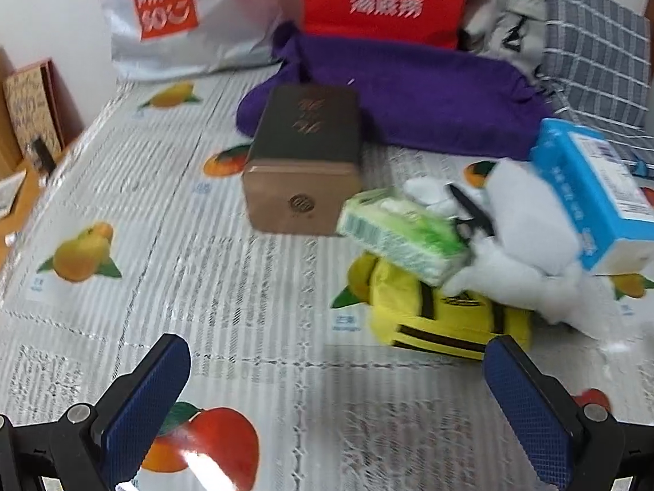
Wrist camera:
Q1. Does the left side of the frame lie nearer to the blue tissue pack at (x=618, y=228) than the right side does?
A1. no

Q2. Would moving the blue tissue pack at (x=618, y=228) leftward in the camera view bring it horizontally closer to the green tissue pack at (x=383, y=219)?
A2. yes

